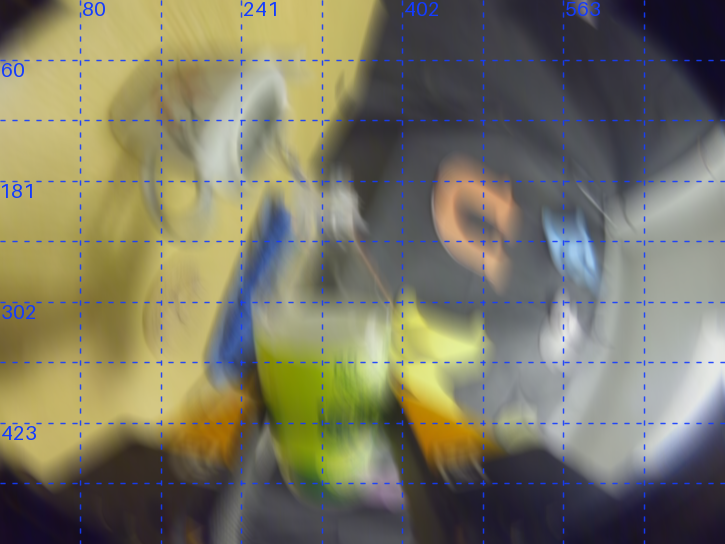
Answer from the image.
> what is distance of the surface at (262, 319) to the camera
Roughly 105 mm from the viewpoint.
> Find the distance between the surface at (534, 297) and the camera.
It's roughly 861 mm from the lens.
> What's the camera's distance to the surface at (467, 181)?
Approximately 785 mm.
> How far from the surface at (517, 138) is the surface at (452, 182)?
Just about 443 mm.
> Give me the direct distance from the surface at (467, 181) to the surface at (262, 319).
Somewhere around 842 mm.
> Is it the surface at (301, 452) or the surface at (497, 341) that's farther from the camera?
The surface at (497, 341).
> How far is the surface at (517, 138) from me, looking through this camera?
It's about 847 mm away.
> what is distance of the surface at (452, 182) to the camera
About 768 mm from the camera.
